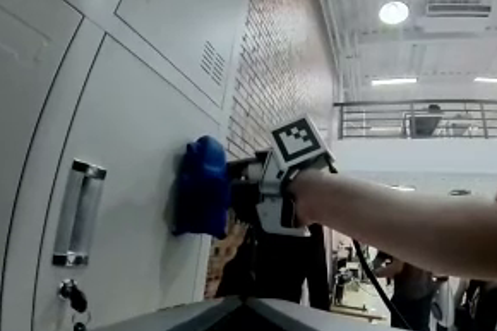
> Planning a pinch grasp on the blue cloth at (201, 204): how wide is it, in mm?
About 75 millimeters
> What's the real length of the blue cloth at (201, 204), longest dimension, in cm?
About 14.6 centimeters
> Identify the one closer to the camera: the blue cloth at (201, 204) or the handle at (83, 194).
The handle
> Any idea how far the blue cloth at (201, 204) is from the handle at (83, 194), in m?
About 0.171 meters
